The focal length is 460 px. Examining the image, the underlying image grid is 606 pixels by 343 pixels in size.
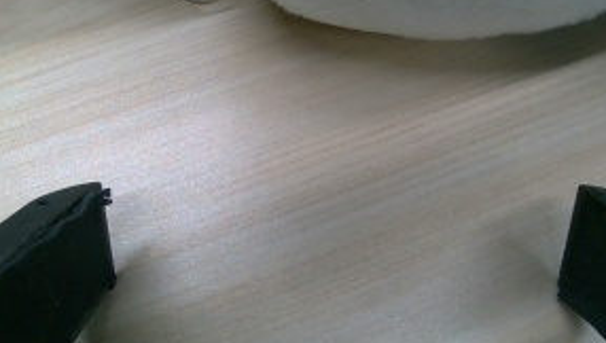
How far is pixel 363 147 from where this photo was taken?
0.371 ft

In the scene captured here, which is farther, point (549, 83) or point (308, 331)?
point (549, 83)

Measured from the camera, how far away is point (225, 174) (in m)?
0.11

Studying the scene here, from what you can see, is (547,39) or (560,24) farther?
(547,39)

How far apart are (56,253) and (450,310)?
0.249 feet

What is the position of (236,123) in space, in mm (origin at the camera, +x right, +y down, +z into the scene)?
(-17, -12, 116)

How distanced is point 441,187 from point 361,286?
31 mm

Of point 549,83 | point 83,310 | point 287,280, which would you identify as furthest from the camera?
point 549,83

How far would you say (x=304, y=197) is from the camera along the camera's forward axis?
0.11 metres

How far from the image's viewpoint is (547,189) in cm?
10.8

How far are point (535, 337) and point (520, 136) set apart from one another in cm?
4.8

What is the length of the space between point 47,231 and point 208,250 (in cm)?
3.8

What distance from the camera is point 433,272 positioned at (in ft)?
0.33

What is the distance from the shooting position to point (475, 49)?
126mm

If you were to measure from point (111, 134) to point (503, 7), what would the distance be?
0.09 metres

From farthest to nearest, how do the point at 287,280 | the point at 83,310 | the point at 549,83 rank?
the point at 549,83, the point at 287,280, the point at 83,310

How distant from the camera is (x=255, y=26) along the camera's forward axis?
0.425ft

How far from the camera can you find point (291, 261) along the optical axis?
3.97 inches

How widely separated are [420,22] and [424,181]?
3.7 centimetres

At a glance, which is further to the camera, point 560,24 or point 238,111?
point 238,111

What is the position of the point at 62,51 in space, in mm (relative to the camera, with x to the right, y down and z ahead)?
(-66, -33, 125)

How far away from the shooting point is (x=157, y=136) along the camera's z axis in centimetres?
11.4

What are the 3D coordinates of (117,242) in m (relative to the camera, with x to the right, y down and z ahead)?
(-0.042, 0.016, 0.102)
